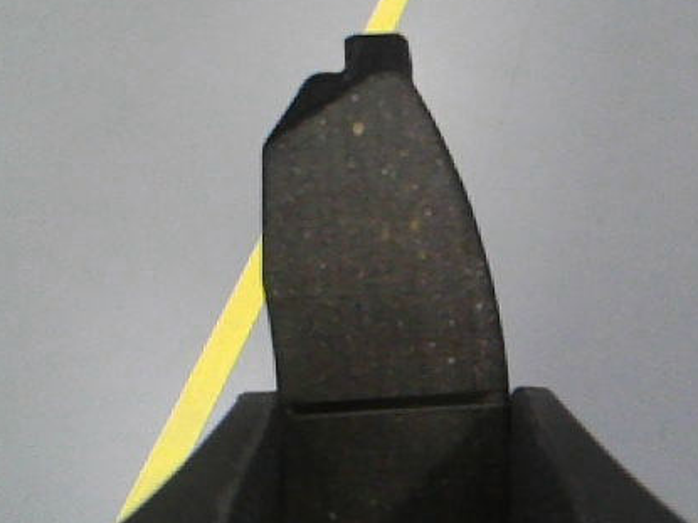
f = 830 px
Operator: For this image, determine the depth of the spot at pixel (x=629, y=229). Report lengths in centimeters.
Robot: 124.4 centimeters
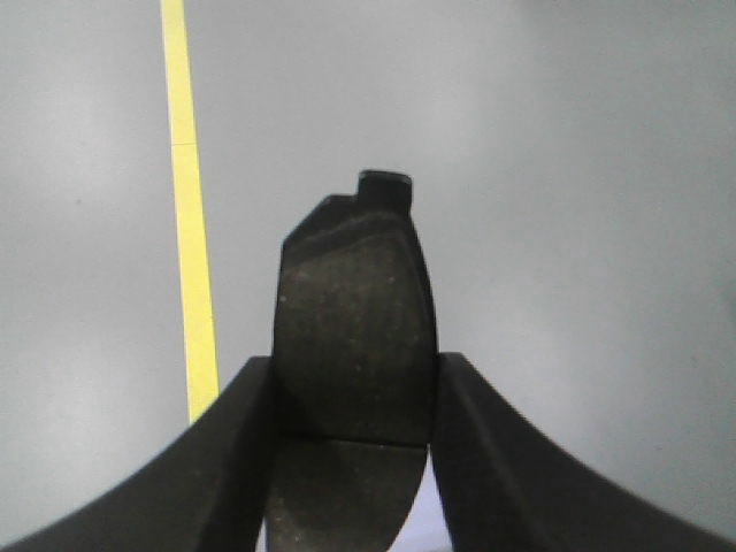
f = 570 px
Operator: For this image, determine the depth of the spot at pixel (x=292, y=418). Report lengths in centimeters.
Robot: 11.8 centimeters
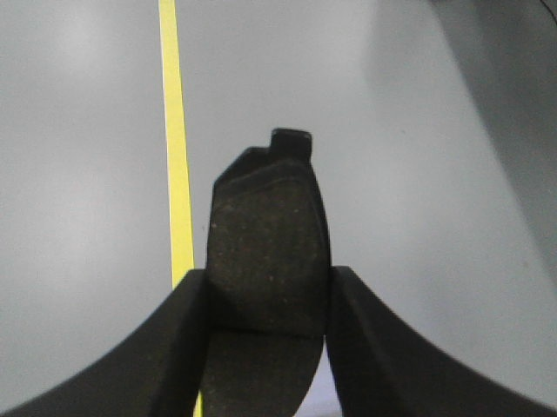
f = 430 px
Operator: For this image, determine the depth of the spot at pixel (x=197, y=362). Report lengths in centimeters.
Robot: 9.7 centimeters
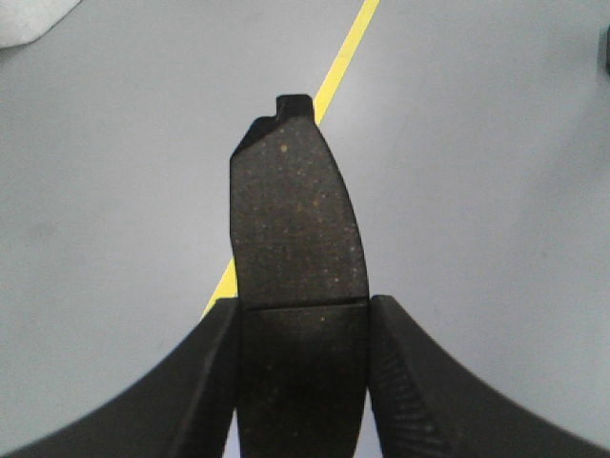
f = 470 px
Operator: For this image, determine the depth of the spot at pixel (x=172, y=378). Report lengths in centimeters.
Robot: 7.9 centimeters
